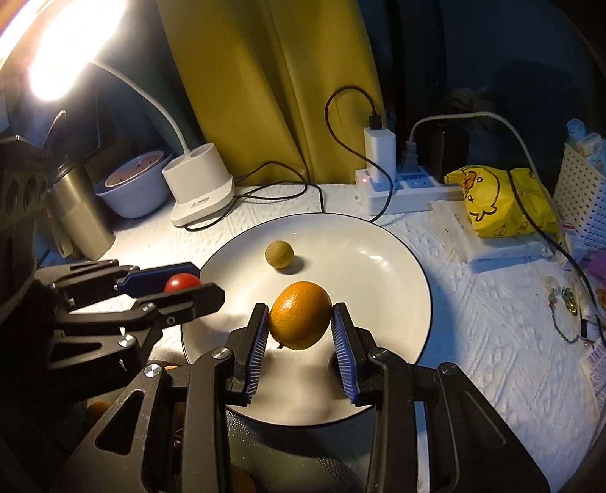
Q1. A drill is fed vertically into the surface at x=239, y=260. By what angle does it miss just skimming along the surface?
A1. 49 deg

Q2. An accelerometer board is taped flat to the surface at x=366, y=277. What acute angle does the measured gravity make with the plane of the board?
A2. 73 deg

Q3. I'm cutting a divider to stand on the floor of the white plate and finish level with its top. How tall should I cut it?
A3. 0.024 metres

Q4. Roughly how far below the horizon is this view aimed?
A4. 41 deg

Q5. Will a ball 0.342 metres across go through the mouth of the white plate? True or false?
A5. false

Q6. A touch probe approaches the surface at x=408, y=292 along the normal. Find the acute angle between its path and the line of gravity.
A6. 40 deg

